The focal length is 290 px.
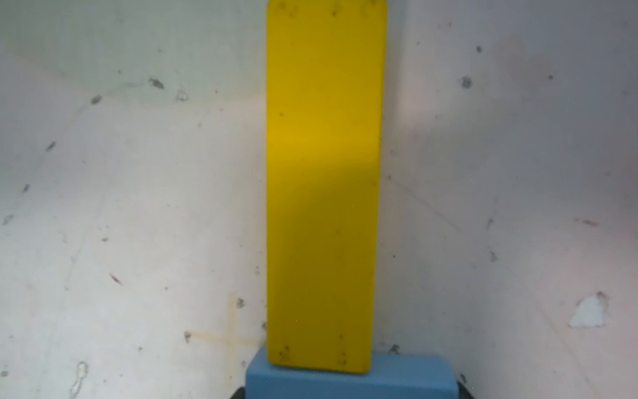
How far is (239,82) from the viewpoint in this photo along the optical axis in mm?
94

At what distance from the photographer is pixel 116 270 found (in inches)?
4.14

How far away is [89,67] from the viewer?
0.10m

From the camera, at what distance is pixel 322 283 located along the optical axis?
77 mm

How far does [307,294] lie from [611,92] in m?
0.10

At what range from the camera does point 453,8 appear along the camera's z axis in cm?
8.1

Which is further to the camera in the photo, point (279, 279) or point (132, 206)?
point (132, 206)

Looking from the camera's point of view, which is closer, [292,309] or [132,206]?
[292,309]

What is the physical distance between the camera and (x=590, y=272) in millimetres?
79

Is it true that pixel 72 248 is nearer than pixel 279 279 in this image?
No

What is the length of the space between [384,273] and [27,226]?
0.407ft

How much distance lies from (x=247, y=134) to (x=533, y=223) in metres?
0.09

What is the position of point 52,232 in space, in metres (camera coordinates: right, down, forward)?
(-0.092, 0.011, 0.108)

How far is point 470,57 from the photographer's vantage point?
0.08 metres

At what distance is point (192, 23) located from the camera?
0.314 feet

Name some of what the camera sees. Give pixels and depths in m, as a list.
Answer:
- flat yellow rectangular block (326, 182): 0.076 m
- pale scuffed tabletop (98, 182): 0.104 m

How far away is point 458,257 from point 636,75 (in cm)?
6.5

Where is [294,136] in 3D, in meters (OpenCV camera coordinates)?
(-0.006, -0.014, 0.077)
